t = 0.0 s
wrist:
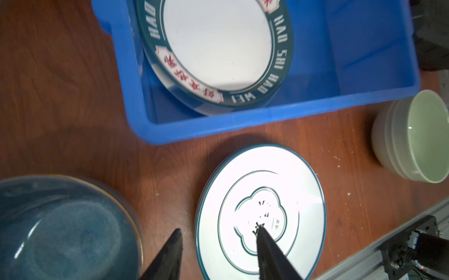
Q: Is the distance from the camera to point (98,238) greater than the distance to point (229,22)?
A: No.
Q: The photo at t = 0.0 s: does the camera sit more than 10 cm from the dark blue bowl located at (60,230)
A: Yes.
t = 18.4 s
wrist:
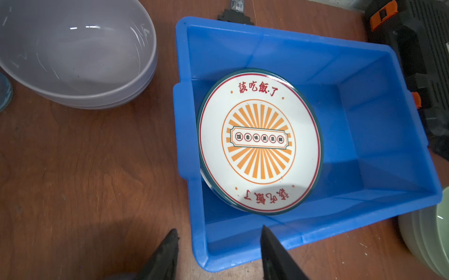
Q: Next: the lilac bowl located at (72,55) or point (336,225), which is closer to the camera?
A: Point (336,225).
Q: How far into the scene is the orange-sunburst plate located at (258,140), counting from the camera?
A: Approximately 24.2 cm.
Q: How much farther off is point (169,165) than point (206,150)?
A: Approximately 3.1 cm.
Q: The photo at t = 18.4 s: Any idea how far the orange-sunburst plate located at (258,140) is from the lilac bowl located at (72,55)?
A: Approximately 29.0 cm.
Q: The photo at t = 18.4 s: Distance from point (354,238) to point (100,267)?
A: Approximately 41.2 cm.
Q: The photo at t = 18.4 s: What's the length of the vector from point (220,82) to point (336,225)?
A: Approximately 21.6 cm.
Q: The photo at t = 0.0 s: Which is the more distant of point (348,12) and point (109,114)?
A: Point (348,12).
